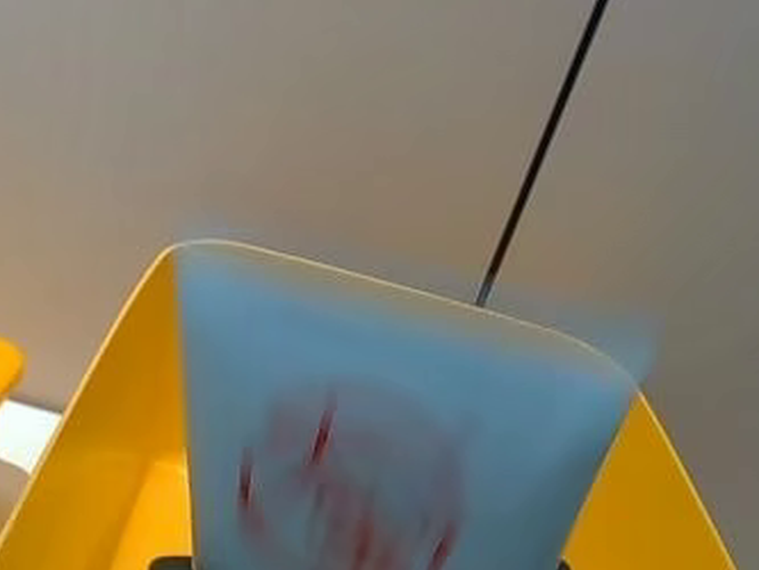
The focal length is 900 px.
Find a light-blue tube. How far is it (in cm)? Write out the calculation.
Pixel: (374, 466)
Endpoints: (193, 517), (591, 485)
Span in pixels = √((591 - 193)² + (517 - 485)²) = 399 px
True span ≈ 6.8 cm
Distance from the camera = focal length × true span / span in pixels = 900 × 6.8 / 399 = 15.3 cm
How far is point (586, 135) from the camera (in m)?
0.35
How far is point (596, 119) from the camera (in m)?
0.35
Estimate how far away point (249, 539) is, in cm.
15.5
